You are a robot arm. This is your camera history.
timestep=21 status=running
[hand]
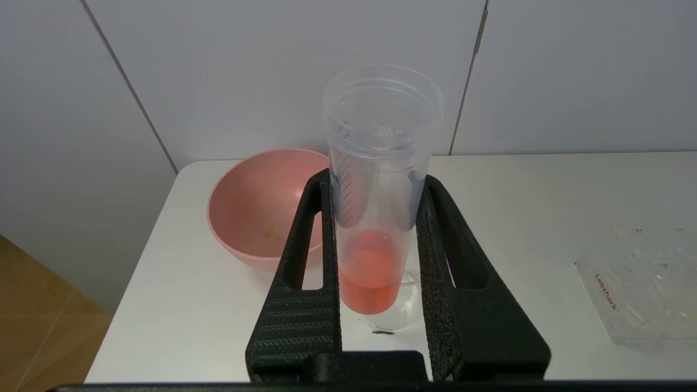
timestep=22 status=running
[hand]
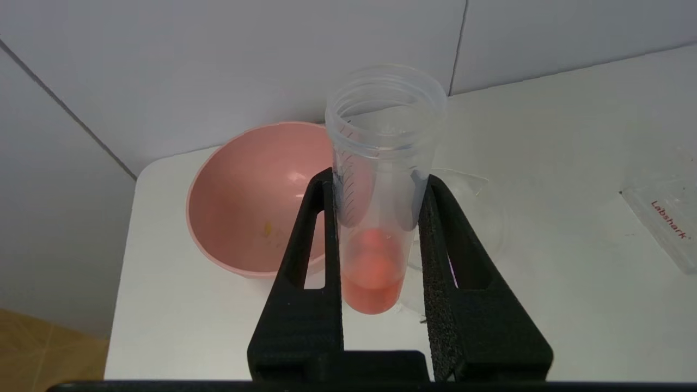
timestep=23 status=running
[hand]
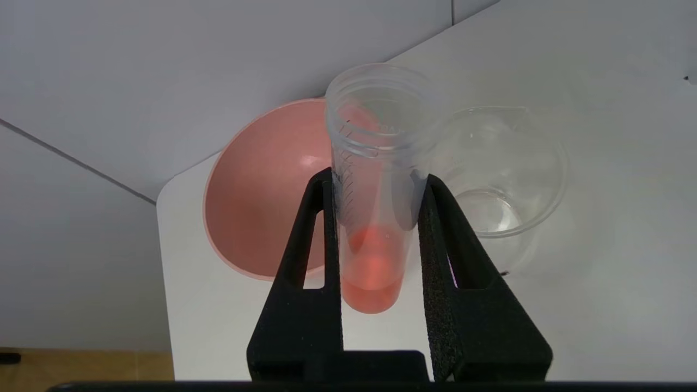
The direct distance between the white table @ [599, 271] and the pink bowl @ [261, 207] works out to 269 mm.
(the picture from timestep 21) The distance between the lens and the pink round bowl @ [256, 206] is 419 mm.
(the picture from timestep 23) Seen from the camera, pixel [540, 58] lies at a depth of 330 mm.
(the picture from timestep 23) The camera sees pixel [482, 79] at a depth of 340 mm.
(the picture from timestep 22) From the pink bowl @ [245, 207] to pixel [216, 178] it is 41 mm.
